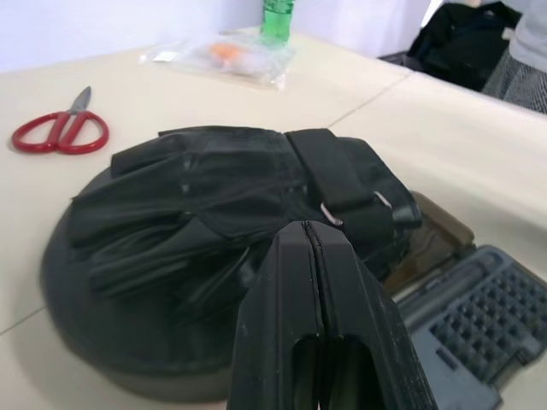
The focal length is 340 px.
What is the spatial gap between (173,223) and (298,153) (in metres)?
0.10

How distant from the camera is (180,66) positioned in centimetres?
55.0

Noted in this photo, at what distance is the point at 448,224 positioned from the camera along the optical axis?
0.32m

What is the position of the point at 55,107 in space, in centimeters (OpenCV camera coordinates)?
(-27.3, -12.4, 41.6)

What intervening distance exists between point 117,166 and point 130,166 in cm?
1.2

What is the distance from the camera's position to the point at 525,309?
249mm

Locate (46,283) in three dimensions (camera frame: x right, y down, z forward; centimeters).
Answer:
(-13.6, 4.6, 19.8)

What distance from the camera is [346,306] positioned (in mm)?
62

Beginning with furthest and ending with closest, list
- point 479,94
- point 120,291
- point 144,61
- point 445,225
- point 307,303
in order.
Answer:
point 479,94, point 144,61, point 445,225, point 120,291, point 307,303

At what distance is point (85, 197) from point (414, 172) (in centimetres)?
34.5

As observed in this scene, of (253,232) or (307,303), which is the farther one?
(253,232)

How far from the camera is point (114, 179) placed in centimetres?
21.7

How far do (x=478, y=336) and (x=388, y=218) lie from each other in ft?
0.38

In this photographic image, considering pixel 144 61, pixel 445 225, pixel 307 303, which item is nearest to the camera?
pixel 307 303

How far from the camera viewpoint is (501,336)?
231mm

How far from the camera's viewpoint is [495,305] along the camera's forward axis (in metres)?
0.25

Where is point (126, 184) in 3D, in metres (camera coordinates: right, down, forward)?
(-0.092, -0.014, 0.207)

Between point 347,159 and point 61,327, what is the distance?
198 millimetres

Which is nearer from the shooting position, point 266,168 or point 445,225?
point 266,168

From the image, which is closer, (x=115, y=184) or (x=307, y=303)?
(x=307, y=303)

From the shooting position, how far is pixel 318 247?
2.93 inches

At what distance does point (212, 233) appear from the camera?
176 millimetres

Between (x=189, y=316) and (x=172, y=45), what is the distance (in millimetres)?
569
